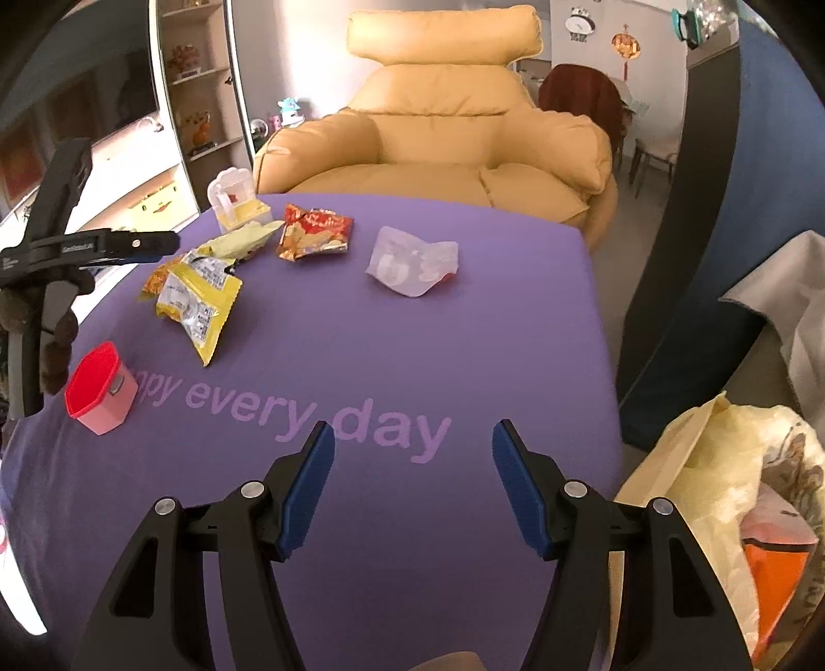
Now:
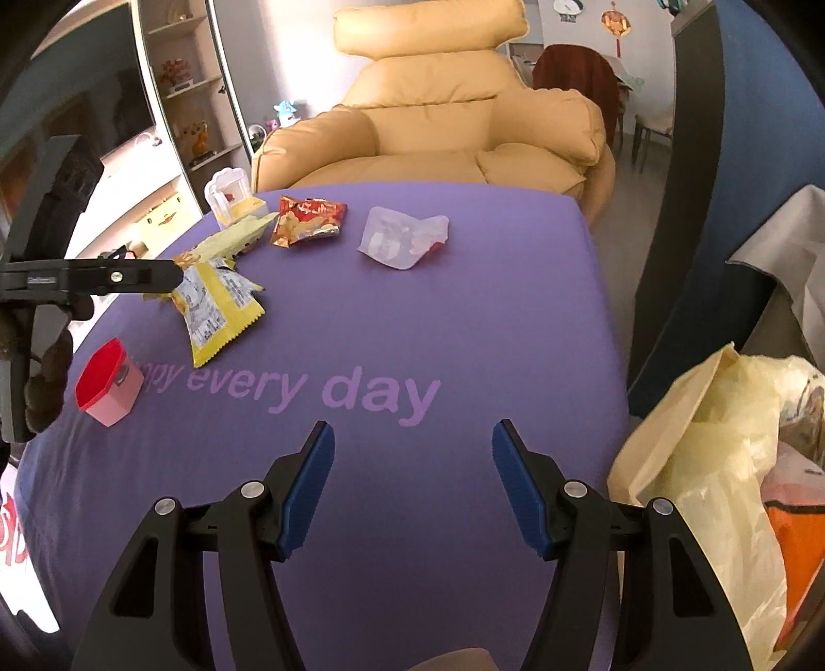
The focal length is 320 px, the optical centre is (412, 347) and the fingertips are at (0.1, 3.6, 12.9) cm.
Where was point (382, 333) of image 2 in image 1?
[391, 363]
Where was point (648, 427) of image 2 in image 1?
[644, 471]
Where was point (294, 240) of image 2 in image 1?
[300, 254]
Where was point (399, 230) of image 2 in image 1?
[408, 253]
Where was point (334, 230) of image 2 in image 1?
[342, 247]
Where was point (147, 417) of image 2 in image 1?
[142, 430]
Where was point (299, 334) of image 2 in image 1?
[303, 356]
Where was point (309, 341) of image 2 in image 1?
[316, 366]
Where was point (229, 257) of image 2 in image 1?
[230, 264]
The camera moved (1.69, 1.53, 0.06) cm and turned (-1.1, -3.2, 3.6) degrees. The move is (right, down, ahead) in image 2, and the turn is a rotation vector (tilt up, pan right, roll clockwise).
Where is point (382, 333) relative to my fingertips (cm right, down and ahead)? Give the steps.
Same point in image 1: (391, 363)
Lens distortion: small
Corrected for the turn = (391, 363) rotated by (1.1, 3.2, -3.6) degrees = (410, 358)
Parallax in x = 410 - 382 = 28 px
Pixels from centre = 410 - 412 = -2 px
Depth = (focal length * move right - pixels from centre * move ahead) / parallax = (320 * 1.69 - (-2) * 0.06) / 28 = (540.8 - (-0.12)) / 28 = 540.92 / 28 = 19.3 cm
Right of the camera = (x - centre x) * depth / focal length = (382 - 412) * 19.3 / 320 = -1.8 cm
Down from the camera = (y - centre y) * depth / focal length = (333 - 347) * 19.3 / 320 = -0.8 cm
From the fingertips = (right, down, depth) - fingertips = (-1.8, -0.8, 19.3) - (0.1, 3.6, 12.9) = (-1.9, -4.4, 6.4) cm
Between the fingers? no
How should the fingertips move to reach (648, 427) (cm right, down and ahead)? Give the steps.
Same point in image 1: (644, 471)
Lens distortion: too large to triangulate
Estimated depth ~ 11.3 cm
Right of the camera ~ 10.7 cm
Down from the camera ~ 3.6 cm
From the fingertips = (right, down, depth) - fingertips = (10.7, 3.6, 11.3) - (0.1, 3.6, 12.9) = (10.6, 0.0, -1.6) cm
Between the fingers? no
